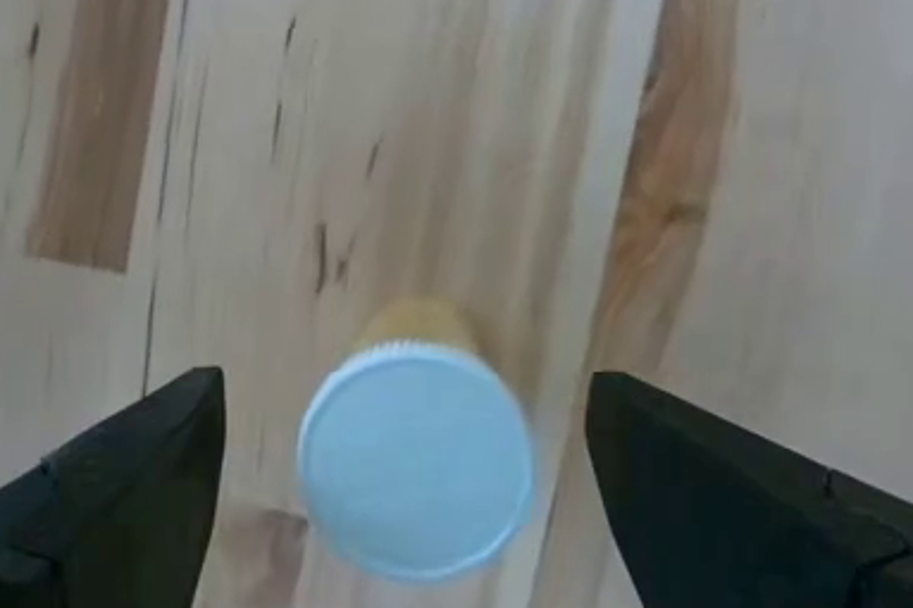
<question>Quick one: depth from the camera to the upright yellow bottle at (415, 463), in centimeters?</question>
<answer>7.7 cm</answer>
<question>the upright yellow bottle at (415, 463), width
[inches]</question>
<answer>1.0 in</answer>
